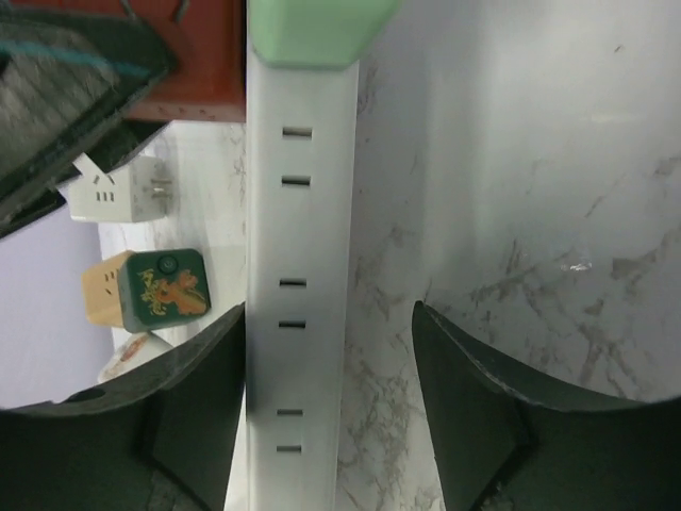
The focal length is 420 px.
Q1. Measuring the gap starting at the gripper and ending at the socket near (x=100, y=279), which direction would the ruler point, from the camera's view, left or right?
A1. left

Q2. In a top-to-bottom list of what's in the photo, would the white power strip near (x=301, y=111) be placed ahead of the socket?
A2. yes

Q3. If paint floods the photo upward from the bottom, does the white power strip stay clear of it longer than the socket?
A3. yes

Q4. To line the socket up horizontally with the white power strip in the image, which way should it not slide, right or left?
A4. left

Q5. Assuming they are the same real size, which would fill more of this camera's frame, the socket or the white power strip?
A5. the white power strip

